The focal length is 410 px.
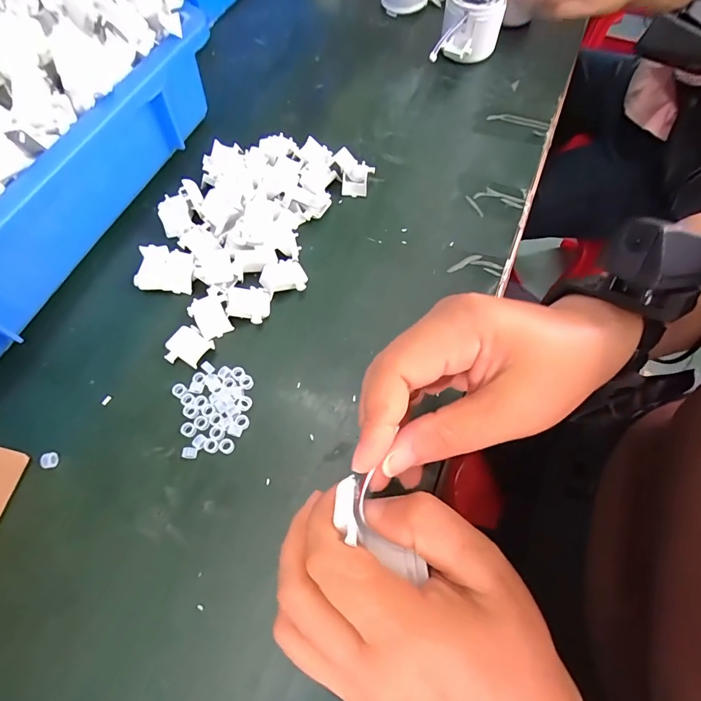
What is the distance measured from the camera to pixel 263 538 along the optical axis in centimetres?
23.9

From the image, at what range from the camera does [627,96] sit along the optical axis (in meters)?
0.66

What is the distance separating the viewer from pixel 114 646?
0.22 m

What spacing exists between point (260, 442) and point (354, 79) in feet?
1.24

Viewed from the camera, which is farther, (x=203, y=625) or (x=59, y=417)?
(x=59, y=417)

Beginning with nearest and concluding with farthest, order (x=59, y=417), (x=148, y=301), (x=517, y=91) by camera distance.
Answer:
(x=59, y=417) < (x=148, y=301) < (x=517, y=91)

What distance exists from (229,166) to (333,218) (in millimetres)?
100

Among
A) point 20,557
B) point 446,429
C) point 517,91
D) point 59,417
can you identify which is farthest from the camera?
point 517,91

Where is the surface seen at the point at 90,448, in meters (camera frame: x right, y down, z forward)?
(-0.170, 0.064, 0.265)

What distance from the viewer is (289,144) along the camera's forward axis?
14.52 inches

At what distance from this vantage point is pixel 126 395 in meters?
0.28

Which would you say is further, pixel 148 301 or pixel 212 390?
pixel 148 301

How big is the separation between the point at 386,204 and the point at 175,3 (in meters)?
0.23

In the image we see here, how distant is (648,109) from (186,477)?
0.78m

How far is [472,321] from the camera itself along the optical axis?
0.550 feet

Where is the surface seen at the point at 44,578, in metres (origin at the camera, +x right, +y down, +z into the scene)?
(-0.176, 0.131, 0.234)

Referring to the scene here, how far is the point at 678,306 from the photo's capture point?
19.6 cm

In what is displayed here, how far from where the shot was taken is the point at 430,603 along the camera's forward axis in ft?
0.50

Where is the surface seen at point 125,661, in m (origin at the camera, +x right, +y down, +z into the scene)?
(-0.119, 0.164, 0.214)

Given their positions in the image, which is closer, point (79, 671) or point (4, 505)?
point (79, 671)

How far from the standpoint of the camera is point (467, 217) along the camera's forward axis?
13.56 inches

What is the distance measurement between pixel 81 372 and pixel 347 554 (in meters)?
0.24

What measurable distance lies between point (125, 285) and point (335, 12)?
0.43 metres
